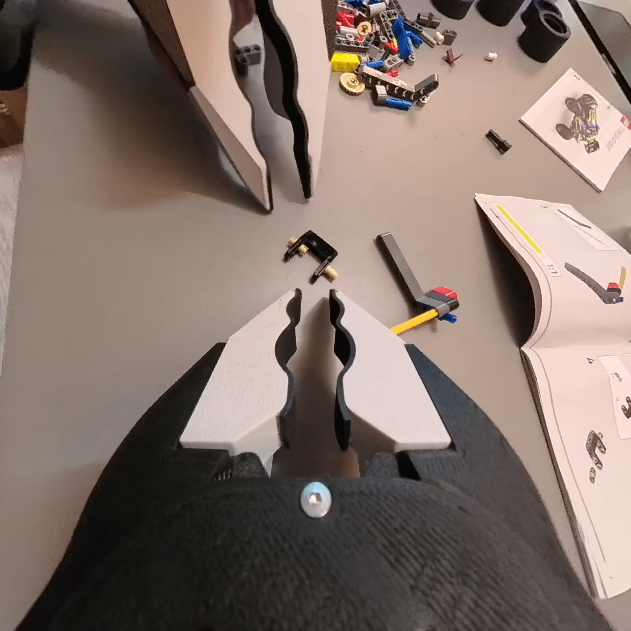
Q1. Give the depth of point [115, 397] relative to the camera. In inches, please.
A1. 4.8 inches

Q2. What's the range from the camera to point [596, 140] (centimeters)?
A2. 27.3 centimeters

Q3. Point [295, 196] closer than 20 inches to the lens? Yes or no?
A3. Yes

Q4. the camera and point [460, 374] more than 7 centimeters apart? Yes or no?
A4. Yes

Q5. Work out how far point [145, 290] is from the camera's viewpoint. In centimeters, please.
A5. 13.8 centimeters

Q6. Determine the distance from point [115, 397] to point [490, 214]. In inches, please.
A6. 10.5 inches

